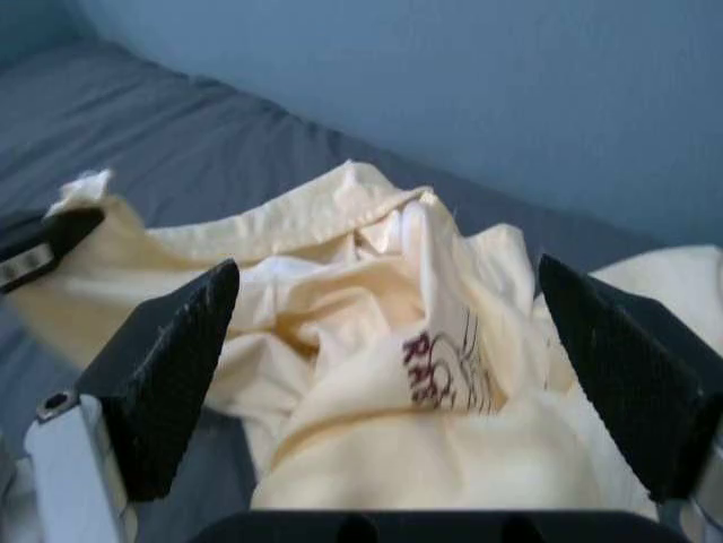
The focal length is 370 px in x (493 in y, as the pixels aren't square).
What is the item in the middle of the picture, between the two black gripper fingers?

A crumpled cream garment

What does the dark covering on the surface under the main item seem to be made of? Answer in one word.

Fabric

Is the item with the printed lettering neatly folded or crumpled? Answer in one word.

Crumpled

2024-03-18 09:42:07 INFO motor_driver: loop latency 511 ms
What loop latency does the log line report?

511 ms

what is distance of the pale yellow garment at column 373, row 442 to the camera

20.4 cm

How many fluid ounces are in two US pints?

There are 32 US fluid ounces in two US pints.

